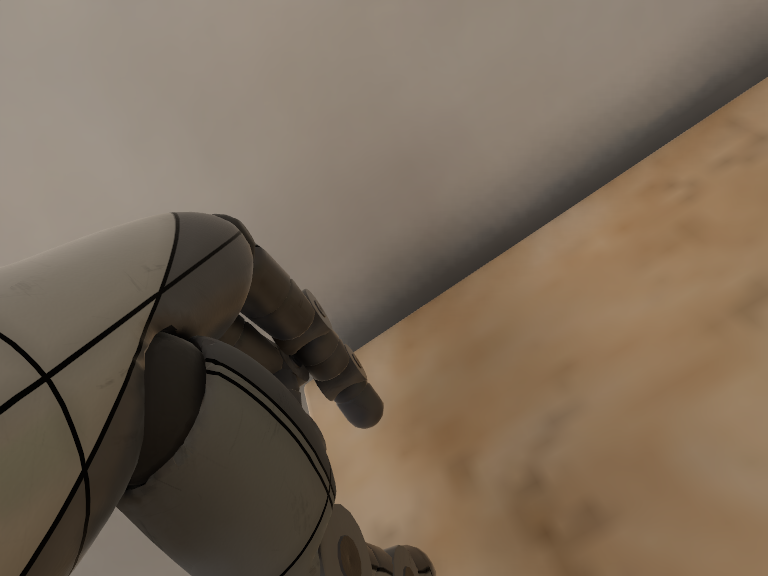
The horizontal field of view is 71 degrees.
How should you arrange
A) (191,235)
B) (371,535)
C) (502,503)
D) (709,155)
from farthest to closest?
(709,155)
(371,535)
(502,503)
(191,235)

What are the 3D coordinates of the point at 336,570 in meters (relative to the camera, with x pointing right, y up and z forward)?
(-0.009, -0.053, 0.101)

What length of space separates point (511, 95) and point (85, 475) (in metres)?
0.23

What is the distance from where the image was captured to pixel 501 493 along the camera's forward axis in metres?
0.21

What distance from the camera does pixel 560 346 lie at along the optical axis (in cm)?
22.9

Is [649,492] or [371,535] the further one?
[371,535]

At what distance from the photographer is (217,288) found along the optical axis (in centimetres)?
10.6

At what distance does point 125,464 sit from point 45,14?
0.579 feet

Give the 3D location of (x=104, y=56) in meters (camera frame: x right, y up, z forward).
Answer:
(-0.099, 0.082, 0.191)

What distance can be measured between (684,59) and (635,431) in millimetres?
183

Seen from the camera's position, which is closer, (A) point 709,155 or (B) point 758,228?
(B) point 758,228

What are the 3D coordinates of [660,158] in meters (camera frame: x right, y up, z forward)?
(0.133, 0.062, 0.259)

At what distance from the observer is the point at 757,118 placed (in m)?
0.24

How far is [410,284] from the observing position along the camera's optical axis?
0.990ft

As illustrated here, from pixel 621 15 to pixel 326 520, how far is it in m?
0.24

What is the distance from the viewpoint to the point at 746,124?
0.24 meters

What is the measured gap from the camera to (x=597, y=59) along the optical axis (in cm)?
24.7

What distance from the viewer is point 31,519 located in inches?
2.18

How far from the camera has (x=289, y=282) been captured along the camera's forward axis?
16.0 centimetres

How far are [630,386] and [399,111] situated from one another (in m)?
0.15

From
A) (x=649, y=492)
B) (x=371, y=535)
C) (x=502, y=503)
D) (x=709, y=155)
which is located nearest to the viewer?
(x=649, y=492)

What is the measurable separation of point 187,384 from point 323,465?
0.099 feet

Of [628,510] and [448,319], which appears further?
[448,319]
